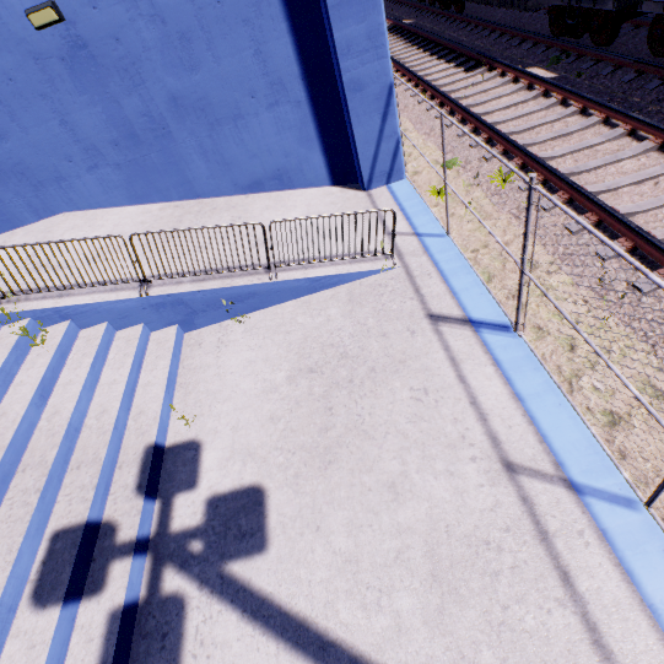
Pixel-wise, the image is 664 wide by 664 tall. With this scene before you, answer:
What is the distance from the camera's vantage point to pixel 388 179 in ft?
28.8

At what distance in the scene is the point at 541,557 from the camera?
11.5ft

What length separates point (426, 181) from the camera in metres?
8.61

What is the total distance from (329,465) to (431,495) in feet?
3.84

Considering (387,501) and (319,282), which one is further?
(319,282)

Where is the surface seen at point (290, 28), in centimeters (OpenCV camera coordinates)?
(-77, -551, 703)

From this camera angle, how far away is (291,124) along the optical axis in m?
8.12

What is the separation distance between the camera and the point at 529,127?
8743 mm

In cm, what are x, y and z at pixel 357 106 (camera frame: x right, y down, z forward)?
(50, -443, 763)

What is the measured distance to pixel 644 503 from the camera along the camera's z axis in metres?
3.54

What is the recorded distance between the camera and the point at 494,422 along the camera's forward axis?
4451 millimetres

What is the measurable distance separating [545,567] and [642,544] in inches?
32.4

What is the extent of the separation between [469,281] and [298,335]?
2772mm

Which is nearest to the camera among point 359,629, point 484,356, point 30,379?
point 359,629

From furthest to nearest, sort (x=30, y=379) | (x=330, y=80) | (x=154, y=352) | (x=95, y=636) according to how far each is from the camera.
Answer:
(x=330, y=80) → (x=154, y=352) → (x=30, y=379) → (x=95, y=636)

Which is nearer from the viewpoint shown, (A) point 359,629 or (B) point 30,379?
(A) point 359,629

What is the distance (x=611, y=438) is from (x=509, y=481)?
1.15 m

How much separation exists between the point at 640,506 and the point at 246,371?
15.8 feet

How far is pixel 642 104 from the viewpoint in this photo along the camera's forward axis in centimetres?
845

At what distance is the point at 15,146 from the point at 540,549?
1064 cm

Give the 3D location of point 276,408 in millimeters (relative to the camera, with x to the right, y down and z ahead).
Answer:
(-757, 1029, 5342)

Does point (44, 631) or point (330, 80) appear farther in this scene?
point (330, 80)

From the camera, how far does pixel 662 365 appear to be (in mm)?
4470
